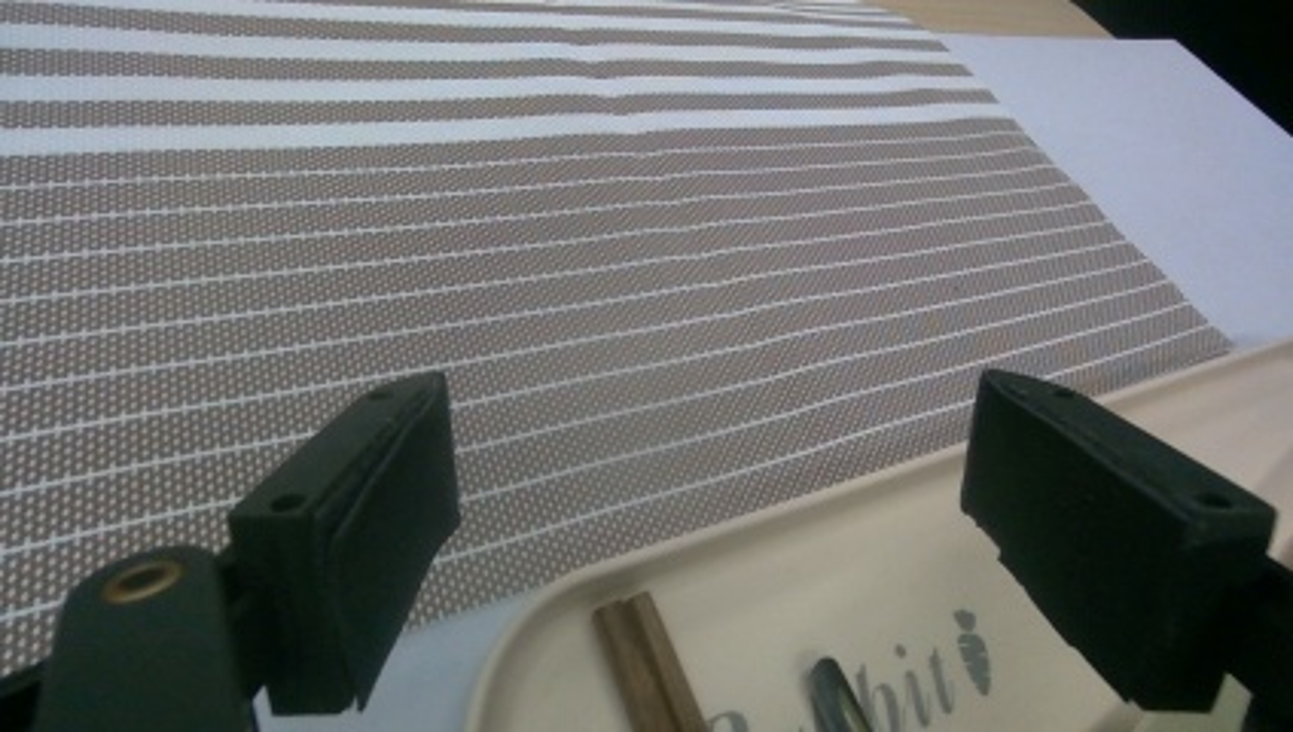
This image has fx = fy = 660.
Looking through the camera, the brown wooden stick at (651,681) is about 5.5 inches away.
